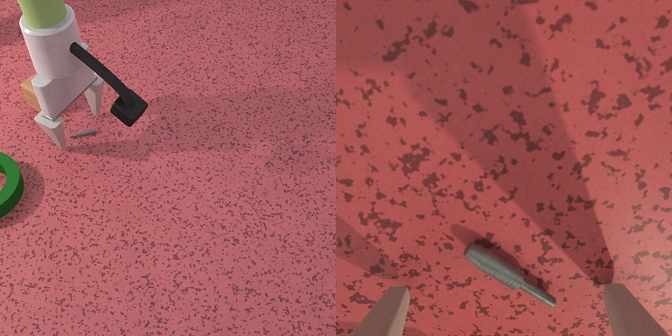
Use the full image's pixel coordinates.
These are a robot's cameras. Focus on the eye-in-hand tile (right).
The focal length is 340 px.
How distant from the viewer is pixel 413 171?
108 millimetres

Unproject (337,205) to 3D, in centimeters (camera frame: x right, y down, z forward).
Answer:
(-5.7, 1.3, 11.5)

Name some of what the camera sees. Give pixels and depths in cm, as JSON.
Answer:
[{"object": "plug", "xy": [505, 272], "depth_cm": 11.8}]

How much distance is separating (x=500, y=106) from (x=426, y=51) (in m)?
0.03

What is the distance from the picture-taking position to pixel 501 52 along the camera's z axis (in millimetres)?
91

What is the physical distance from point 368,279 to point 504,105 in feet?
0.28

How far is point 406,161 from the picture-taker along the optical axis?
0.11m

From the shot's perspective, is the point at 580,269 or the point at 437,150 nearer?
the point at 437,150

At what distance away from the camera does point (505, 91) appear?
9.6 cm

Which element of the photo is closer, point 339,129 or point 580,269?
point 339,129

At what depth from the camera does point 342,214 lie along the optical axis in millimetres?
116

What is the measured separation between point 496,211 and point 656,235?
0.185 ft

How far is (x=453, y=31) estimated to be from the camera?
8.9 cm

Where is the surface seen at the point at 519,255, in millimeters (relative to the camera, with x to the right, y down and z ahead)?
(6, 32, 124)

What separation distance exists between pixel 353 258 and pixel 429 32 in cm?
8.7

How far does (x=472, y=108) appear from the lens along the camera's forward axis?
9.8 centimetres

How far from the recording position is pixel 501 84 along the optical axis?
95 mm
